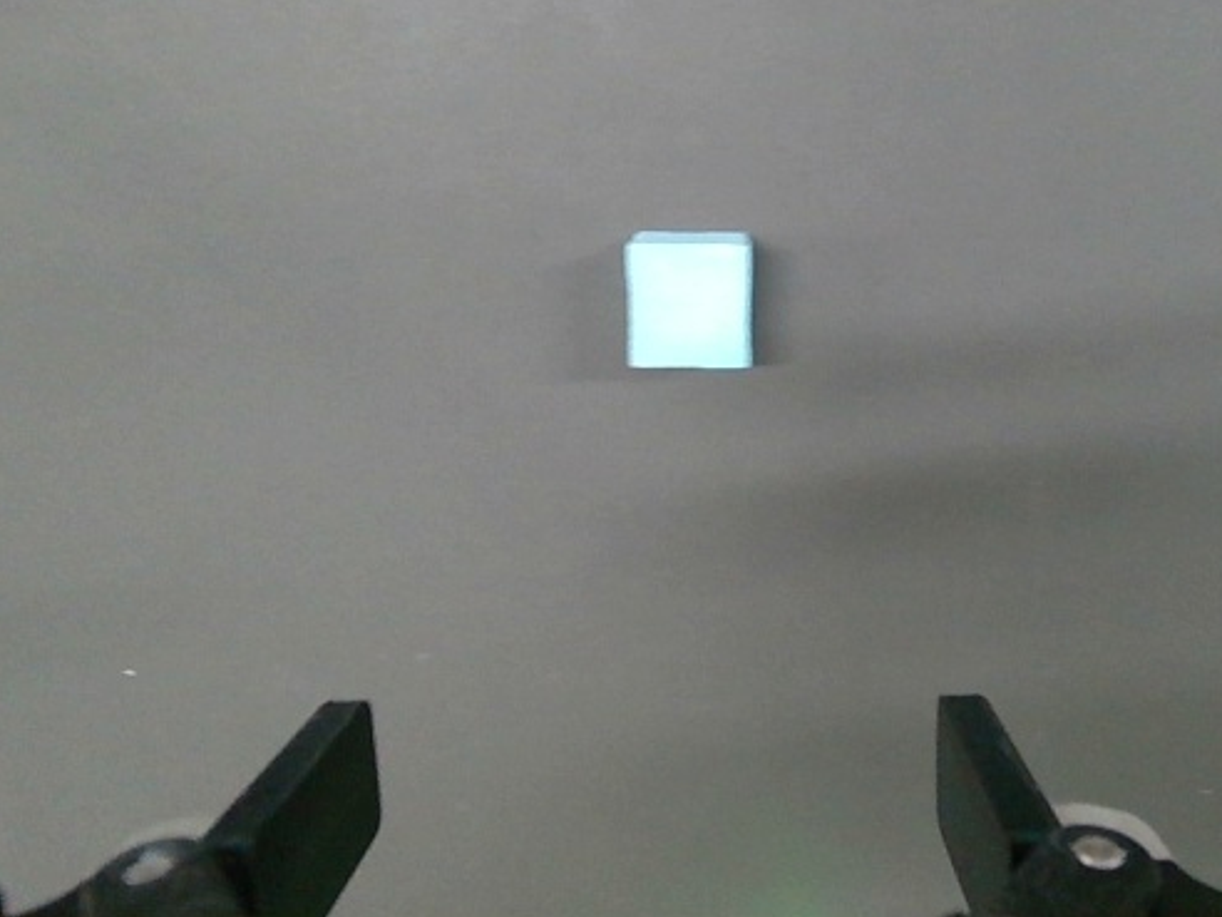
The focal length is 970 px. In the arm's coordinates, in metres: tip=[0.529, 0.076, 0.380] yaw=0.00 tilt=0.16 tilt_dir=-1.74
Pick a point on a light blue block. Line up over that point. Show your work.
Light blue block: pixel (689, 279)
Spot straight below the gripper: (715, 367)
Offset right in the image ≈ -0.011 m
Offset up in the image ≈ 0.043 m
Image right, in the arm's axes = (cos(yaw), sin(yaw)) = (cos(0.00), sin(0.00)) = (1.000, 0.000)
Image up, in the arm's axes = (-sin(yaw), cos(yaw)) = (0.000, 1.000)
Move = offset right × image right + offset up × image up = -0.011 × (1.000, 0.000) + 0.043 × (0.000, 1.000) = (-0.011, 0.043) m
Target = tip + move = (0.529, 0.076) + (-0.011, 0.043) = (0.518, 0.119) m
Distance to move = √((-0.011)² + 0.043²) = 0.044 m
Lined up before the move (within 0.02 m)? 0.044 ≥ 0.02, so no
